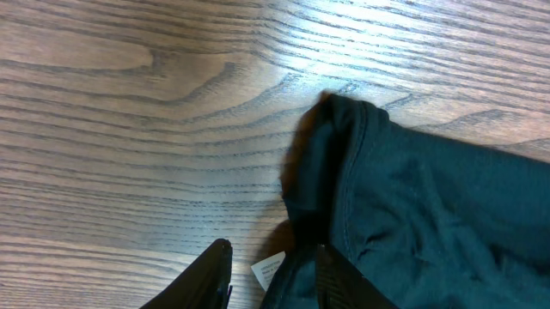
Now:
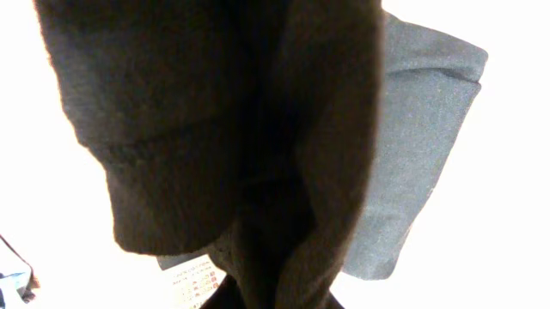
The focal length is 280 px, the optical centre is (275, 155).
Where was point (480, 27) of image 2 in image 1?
out of view
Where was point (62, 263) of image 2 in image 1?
out of view
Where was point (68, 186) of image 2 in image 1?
[76, 222]
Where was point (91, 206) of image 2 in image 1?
[108, 253]
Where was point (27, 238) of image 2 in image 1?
out of view
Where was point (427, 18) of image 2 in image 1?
out of view
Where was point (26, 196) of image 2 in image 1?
out of view
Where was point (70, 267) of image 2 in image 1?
out of view
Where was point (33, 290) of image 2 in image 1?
out of view
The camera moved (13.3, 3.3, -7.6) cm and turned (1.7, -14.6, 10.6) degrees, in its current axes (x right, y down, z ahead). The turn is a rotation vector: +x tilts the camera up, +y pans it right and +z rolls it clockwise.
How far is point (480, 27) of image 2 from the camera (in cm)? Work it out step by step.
Same point in image 1: out of view, so can't triangulate
Depth ≈ 17.5 cm
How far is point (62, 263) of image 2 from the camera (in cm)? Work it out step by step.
Same point in image 1: out of view, so can't triangulate
Depth ≈ 30.2 cm
